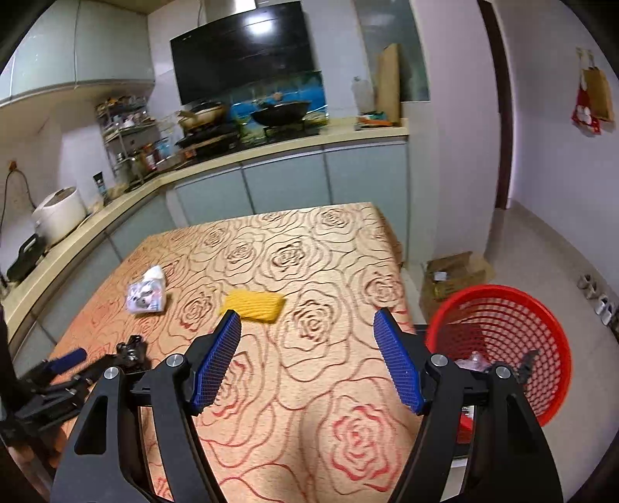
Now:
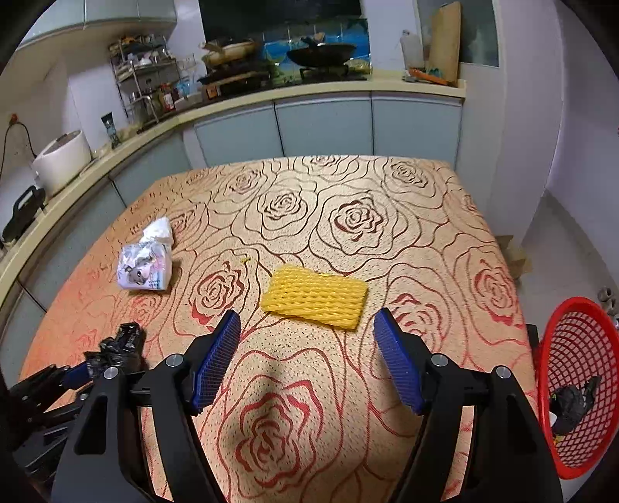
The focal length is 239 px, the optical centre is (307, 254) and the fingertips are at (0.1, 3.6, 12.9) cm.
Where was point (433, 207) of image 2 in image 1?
[346, 241]
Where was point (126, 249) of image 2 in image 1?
[133, 286]
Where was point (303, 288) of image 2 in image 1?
[244, 300]
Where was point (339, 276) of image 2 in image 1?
[266, 292]
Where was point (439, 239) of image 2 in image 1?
[343, 263]
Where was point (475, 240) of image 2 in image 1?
[374, 259]
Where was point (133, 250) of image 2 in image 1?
[138, 287]
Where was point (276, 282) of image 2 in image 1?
[228, 298]
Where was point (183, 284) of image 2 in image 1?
[173, 308]
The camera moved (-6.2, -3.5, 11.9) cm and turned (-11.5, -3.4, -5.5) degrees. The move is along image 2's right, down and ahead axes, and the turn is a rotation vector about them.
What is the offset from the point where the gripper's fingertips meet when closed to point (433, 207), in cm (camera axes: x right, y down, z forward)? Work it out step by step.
In image 1: (346, 241)
Lens distortion: too large to triangulate
Depth ≈ 25.9 cm
Right of the camera ≈ 15.4 cm
Down from the camera ≈ -5.7 cm
Offset = (right, down, depth) - fingertips = (15.4, -5.7, 25.9) - (0.1, 3.6, 12.9) = (15.3, -9.3, 13.0) cm
Between the fingers? no
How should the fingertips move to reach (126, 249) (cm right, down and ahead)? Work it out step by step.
In image 1: (133, 286)
Lens distortion: too large to triangulate
Depth ≈ 22.0 cm
Right of the camera ≈ -21.2 cm
Down from the camera ≈ -0.6 cm
Offset = (right, down, depth) - fingertips = (-21.2, -0.6, 22.0) - (0.1, 3.6, 12.9) = (-21.3, -4.2, 9.1) cm
Between the fingers? no
